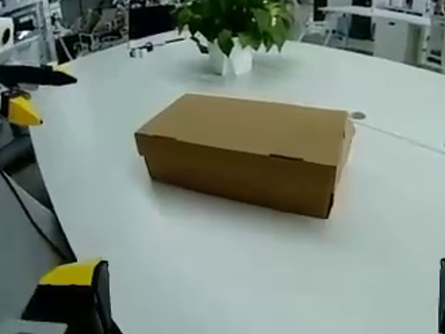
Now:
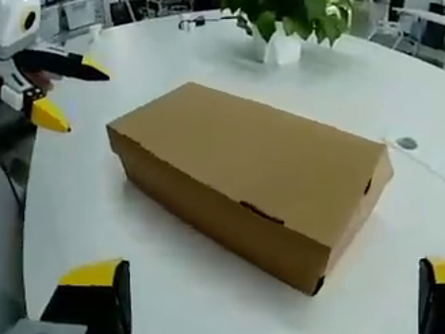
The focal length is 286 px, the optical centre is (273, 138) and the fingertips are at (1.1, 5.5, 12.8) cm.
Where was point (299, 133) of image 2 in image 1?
[284, 112]
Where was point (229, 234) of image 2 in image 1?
[253, 191]
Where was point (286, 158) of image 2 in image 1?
[285, 128]
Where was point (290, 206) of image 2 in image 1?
[299, 151]
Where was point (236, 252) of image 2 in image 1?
[258, 204]
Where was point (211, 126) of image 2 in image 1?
[223, 119]
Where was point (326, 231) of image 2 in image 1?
[331, 159]
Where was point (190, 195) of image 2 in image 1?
[220, 167]
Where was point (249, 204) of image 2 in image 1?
[276, 155]
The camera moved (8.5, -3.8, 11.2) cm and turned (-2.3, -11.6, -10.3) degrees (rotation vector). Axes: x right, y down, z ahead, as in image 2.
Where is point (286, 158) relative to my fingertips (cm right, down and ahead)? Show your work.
Same point in image 1: (285, 128)
Lens distortion: small
With the camera's turn undone = (285, 128) rotated by (2.3, 11.6, 10.3) degrees = (347, 124)
Disparity in x = 347 - 286 = 61 px
Pixels from centre = 347 - 273 = 74 px
Depth = (focal length * move right - pixels from centre * move ahead) / disparity = (286 * 8.5 - 74 * 11.2) / 61 = (2431 - 828.8) / 61 = 1602.2 / 61 = 26.3 cm
Right of the camera = (x - centre x) * depth / focal length = (286 - 273) * 26.3 / 286 = 1.2 cm
Down from the camera = (y - centre y) * depth / focal length = (158 - 138) * 26.3 / 286 = 1.8 cm
From the fingertips = (right, down, depth) - fingertips = (1.2, 1.8, 26.3) - (1.1, 5.5, 12.8) = (0.1, -3.7, 13.5) cm
Between the fingers? no
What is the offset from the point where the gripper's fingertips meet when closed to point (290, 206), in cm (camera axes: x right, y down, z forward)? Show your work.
Same point in image 1: (299, 151)
Lens distortion: small
With the camera's turn undone = (299, 151) rotated by (2.3, 11.6, 10.3) degrees = (357, 150)
Disparity in x = 357 - 290 = 67 px
Pixels from centre = 357 - 273 = 84 px
Depth = (focal length * move right - pixels from centre * move ahead) / disparity = (286 * 8.5 - 84 * 11.2) / 67 = (2431 - 940.8) / 67 = 1490.2 / 67 = 22.2 cm
Right of the camera = (x - centre x) * depth / focal length = (290 - 273) * 22.2 / 286 = 1.3 cm
Down from the camera = (y - centre y) * depth / focal length = (206 - 138) * 22.2 / 286 = 5.3 cm
From the fingertips = (right, down, depth) - fingertips = (1.3, 5.3, 22.2) - (1.1, 5.5, 12.8) = (0.2, -0.2, 9.4) cm
Between the fingers? no
